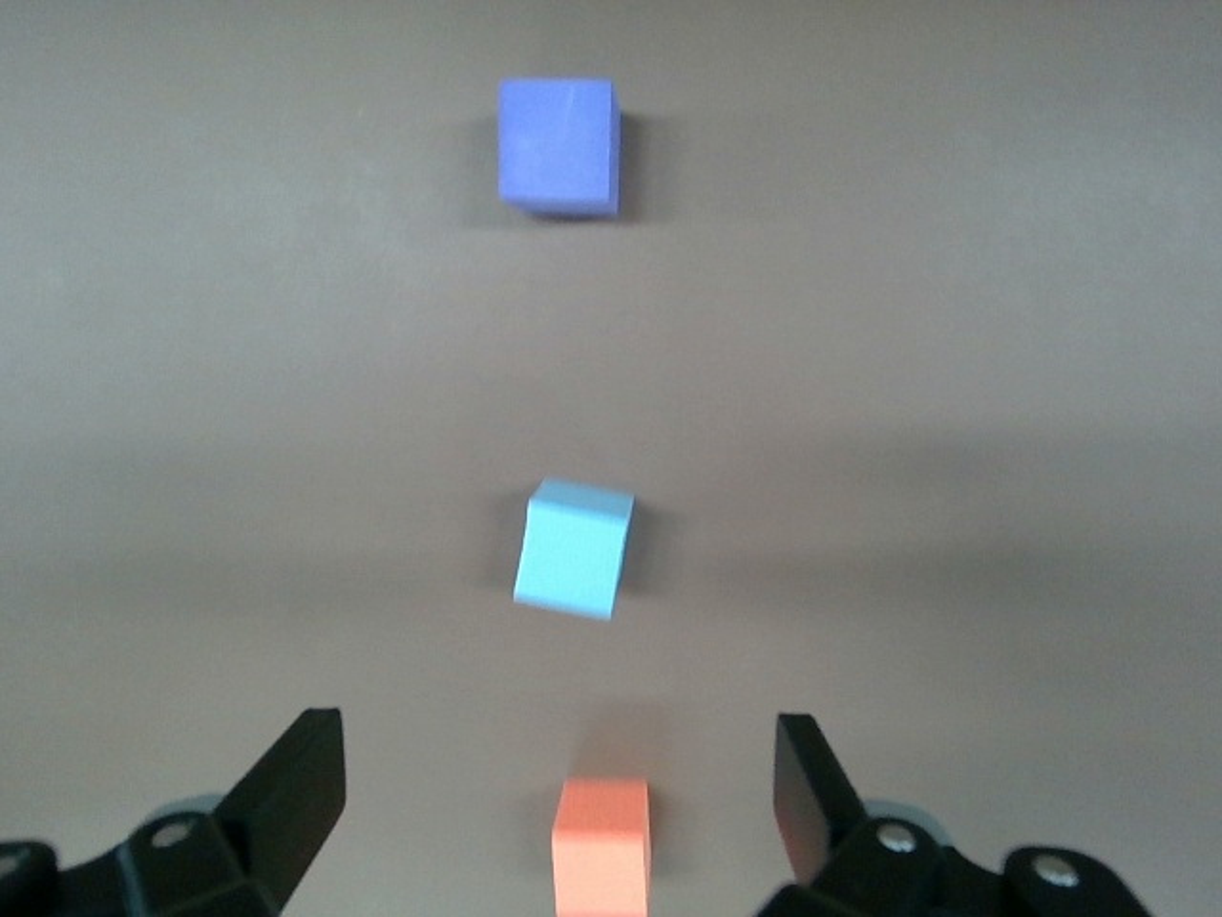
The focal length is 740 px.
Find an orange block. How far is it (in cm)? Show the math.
Position in the image: (600, 831)
Endpoints: (552, 848), (650, 848)
Span in the image = 650 − 552 = 98 px
Real span ≈ 6.3 cm
Distance from the camera = focal length × real span / span in the image = 740 × 6.3 / 98 = 47.6 cm
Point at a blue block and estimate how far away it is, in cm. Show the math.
Position in the image: (558, 123)
Endpoints: (499, 147), (619, 147)
Span in the image = 619 − 499 = 120 px
Real span ≈ 6.5 cm
Distance from the camera = focal length × real span / span in the image = 740 × 6.5 / 120 = 40.1 cm
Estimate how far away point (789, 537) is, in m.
0.486
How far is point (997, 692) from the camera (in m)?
0.496
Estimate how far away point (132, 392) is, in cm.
49.8
